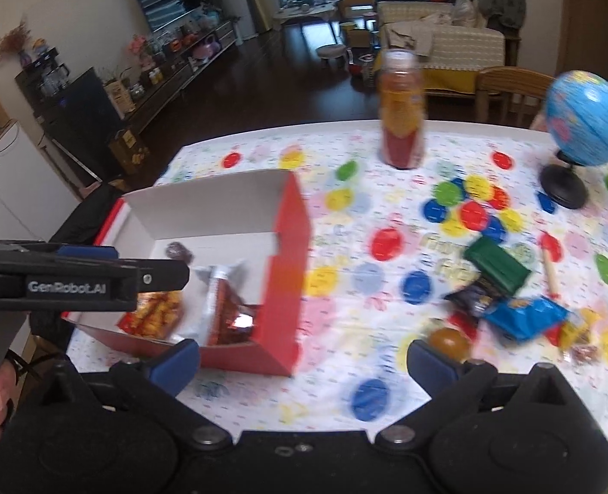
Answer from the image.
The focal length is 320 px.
more distant of the spot at pixel 118,390 / the spot at pixel 354,264:
the spot at pixel 354,264
Distance (the spot at pixel 477,249, the spot at pixel 314,164):
299 mm
depth to the spot at pixel 314,164:
533 mm
the spot at pixel 77,92 camera distance:
1615 mm
